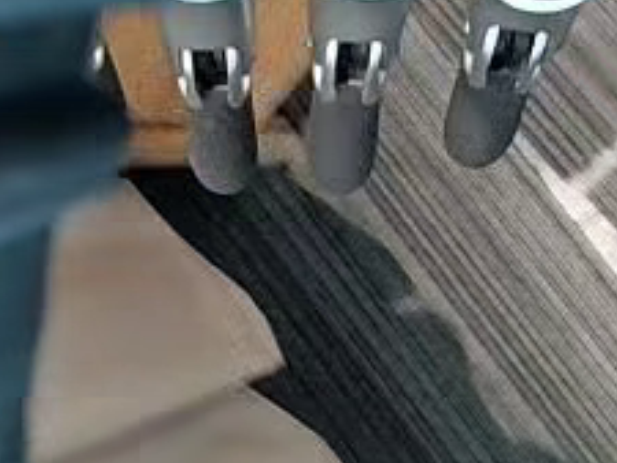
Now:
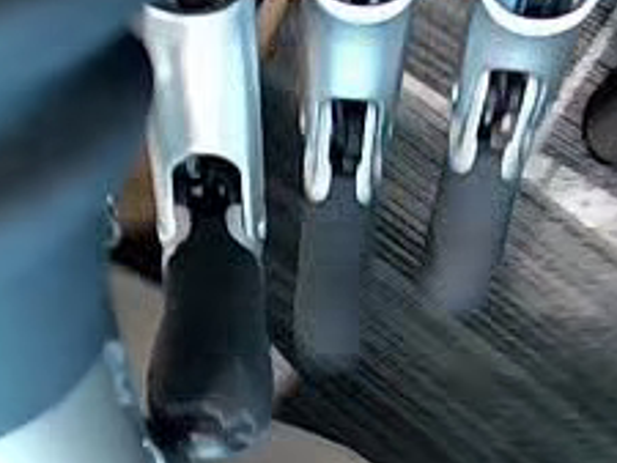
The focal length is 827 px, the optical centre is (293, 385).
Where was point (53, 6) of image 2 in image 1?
on the gripper
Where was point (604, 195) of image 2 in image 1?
out of view
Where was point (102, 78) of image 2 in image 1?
on the gripper
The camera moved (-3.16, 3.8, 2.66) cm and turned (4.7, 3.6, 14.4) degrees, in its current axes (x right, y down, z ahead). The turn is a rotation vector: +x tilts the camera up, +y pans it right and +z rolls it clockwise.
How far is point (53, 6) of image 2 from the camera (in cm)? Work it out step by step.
In image 1: it moves with the camera, so can't triangulate
Depth by eye: about 5.2 cm
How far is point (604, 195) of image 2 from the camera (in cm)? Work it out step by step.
In image 1: out of view, so can't triangulate
Depth by eye: about 63.1 cm
